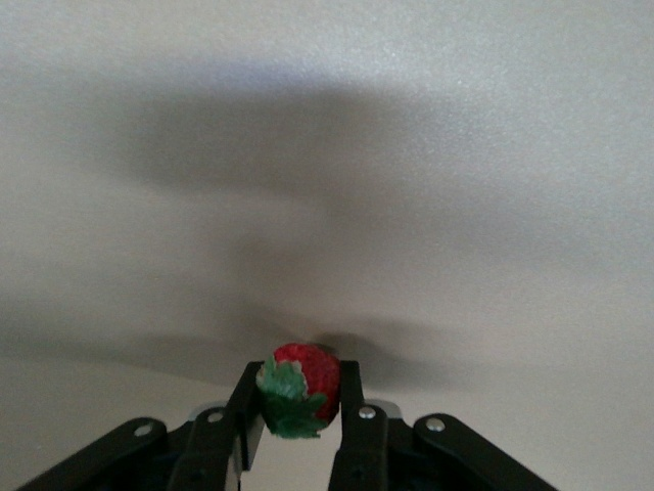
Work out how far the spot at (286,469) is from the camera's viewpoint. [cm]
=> 18 centimetres
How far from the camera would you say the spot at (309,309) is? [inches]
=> 6 inches
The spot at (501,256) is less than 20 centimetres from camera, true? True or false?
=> true
